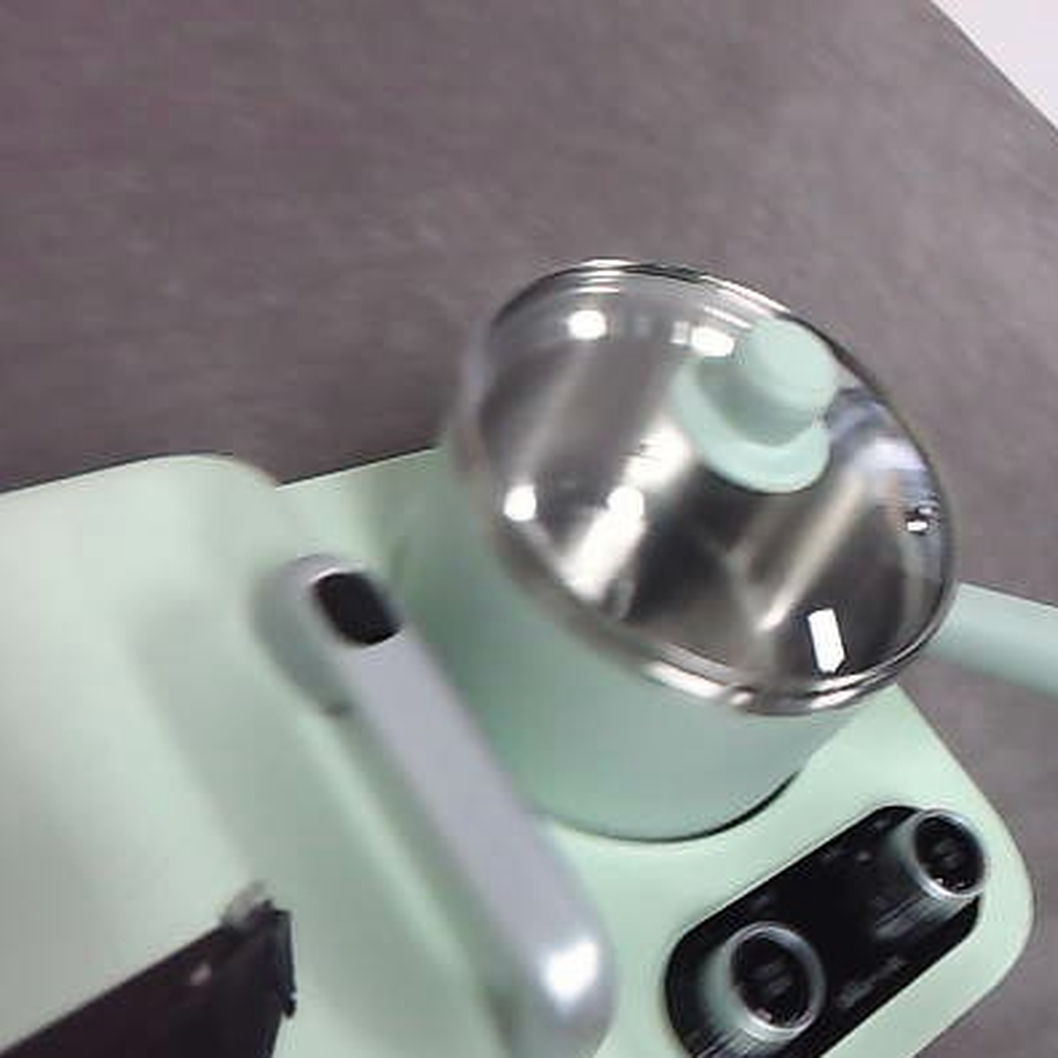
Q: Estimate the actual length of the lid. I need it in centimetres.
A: 15.2 cm.
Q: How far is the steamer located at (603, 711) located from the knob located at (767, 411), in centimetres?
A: 9.1 cm.
